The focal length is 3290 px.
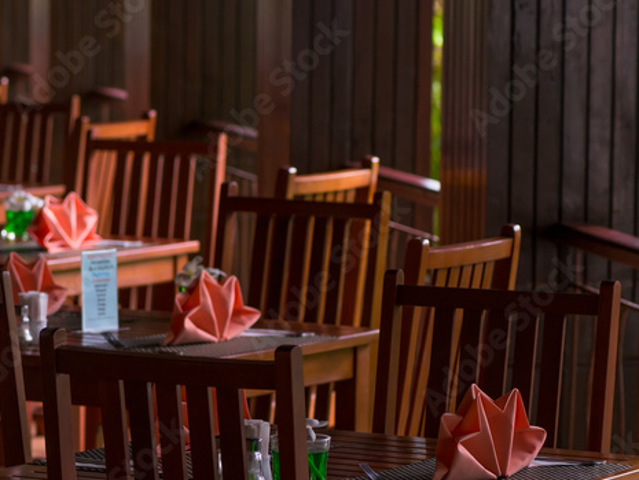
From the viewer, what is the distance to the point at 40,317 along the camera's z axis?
668 cm

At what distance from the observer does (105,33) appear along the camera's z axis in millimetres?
15670

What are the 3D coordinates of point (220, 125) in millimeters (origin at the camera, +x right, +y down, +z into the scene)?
(-399, -460, 13285)

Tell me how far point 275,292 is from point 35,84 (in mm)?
9357

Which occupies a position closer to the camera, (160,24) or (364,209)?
(364,209)

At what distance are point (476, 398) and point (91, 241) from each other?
3913 mm

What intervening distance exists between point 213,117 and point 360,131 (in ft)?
8.92

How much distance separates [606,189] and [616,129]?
144 millimetres

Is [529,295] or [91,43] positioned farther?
[91,43]

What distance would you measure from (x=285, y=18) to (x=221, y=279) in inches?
164

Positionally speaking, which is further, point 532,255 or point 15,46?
point 15,46

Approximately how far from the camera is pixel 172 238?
924cm

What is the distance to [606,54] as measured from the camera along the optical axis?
7836 mm

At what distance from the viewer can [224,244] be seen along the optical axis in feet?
26.2

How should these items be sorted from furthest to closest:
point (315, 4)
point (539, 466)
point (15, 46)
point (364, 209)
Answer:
point (15, 46) > point (315, 4) > point (364, 209) > point (539, 466)

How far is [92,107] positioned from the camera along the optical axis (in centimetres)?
1567

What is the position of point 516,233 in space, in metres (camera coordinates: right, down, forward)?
(0.38, -0.01, 6.44)

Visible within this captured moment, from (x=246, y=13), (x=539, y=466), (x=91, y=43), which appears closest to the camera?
(x=539, y=466)

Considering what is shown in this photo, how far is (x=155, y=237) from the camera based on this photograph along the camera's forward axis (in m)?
9.40

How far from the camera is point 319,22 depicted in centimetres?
1104

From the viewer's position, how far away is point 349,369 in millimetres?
6718

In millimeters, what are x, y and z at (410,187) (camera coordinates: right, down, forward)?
(267, -154, 9725)

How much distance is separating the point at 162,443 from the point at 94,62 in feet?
39.0
